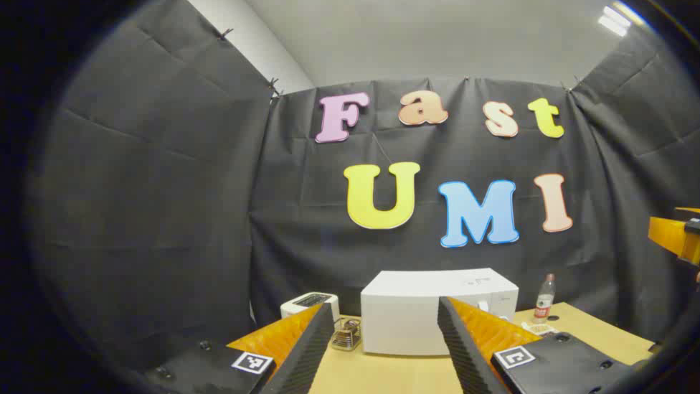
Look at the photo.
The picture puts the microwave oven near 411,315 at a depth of 533 mm.
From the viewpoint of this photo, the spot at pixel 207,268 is 796 mm away.
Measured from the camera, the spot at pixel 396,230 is 958 mm away.
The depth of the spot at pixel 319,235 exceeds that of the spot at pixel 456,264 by 151 mm.
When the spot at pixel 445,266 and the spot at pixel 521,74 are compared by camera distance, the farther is the spot at pixel 521,74.
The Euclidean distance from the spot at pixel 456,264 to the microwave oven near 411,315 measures 444 mm.
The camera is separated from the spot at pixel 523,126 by 920 mm.
